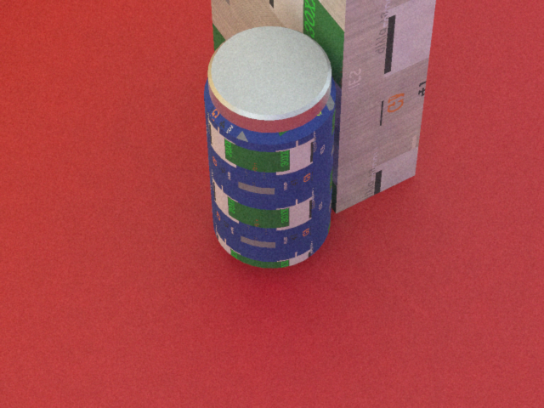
Question: Determine whether the jar at (270, 145) is positioned at a distance of less than 1 m from the camera.
Answer: Yes.

Question: Distance from camera: which is greater, pixel (156, 8) or pixel (212, 57)?
Answer: It's pixel (156, 8).

Question: How far from the camera would you say pixel (328, 200) is?
Answer: Somewhere near 0.892 m.

Question: From where this photo was taken, how far away is pixel (221, 174)?
Answer: Estimated at 0.853 m.

Question: Length of the straight line joining the jar at (270, 145) and pixel (215, 27)?
Answer: Around 0.214 m, point to point.

Question: Figure out whether pixel (343, 104) or pixel (215, 27) is nearer the camera.
Answer: It looks like pixel (343, 104) is nearer.

